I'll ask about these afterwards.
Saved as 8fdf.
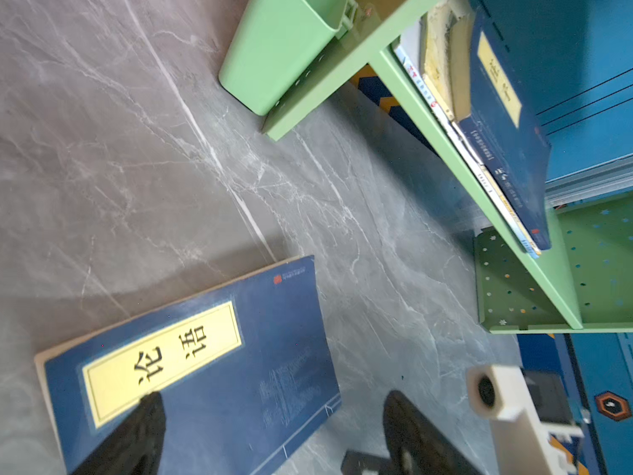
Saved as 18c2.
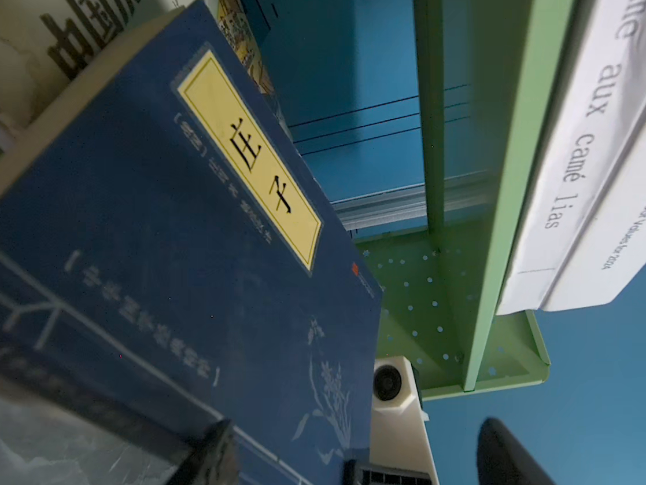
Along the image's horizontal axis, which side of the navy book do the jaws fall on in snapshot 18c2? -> right
